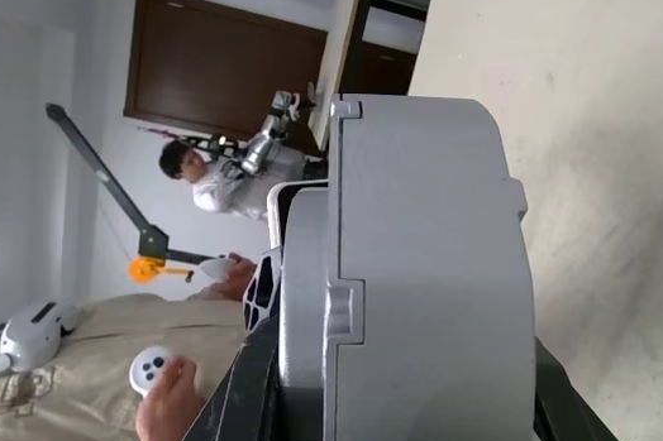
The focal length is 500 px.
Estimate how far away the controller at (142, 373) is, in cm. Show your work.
Physical size ≈ 5.3 cm
Endpoints: (133, 388), (161, 346)
Apparent size = √((161 - 133)² + (388 - 346)²) = 50 px
Distance = focal length · physical size / apparent size = 500 · 5.3 / 50 = 53.0 cm
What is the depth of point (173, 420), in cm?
49.5
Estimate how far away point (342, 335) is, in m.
0.061
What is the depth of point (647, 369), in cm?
20.2
